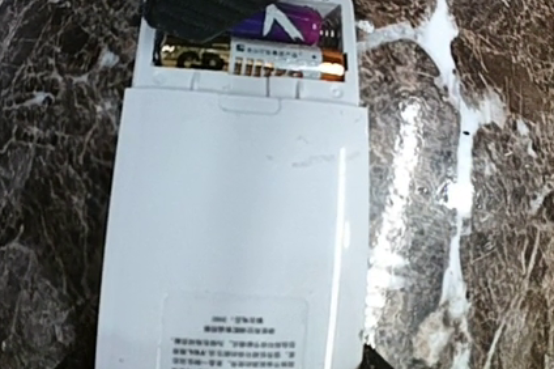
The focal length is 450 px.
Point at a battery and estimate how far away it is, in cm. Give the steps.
Location: (250, 58)
Edge pixels: (161, 48), (346, 68)
Size in the image = √((346 - 161)² + (68 - 48)²) = 186 px
Physical size ≈ 4.2 cm
Distance from the camera = focal length × physical size / size in the image = 450 × 4.2 / 186 = 10.2 cm
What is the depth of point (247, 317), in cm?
8.3
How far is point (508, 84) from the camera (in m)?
0.12
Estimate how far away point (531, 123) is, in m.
0.11
